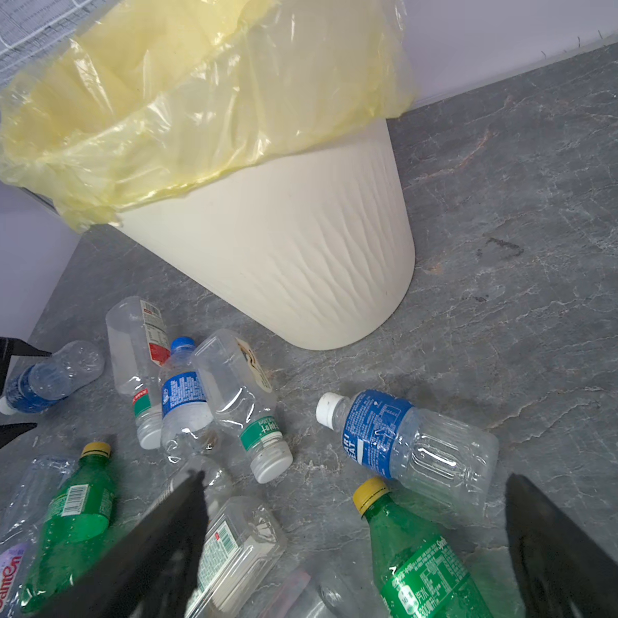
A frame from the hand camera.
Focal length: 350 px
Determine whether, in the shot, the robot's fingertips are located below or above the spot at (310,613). Above
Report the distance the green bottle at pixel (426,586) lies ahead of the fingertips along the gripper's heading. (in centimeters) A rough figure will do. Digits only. 6
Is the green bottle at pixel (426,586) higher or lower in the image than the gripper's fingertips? Lower
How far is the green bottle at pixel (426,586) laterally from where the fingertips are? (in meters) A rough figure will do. 0.05 to the right
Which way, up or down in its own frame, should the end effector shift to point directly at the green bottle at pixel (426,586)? down
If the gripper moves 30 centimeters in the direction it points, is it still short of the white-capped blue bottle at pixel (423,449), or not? No
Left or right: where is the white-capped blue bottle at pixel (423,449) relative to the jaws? right
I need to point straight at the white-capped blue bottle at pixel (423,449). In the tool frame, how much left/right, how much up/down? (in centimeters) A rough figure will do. 6 to the right, then 14 down
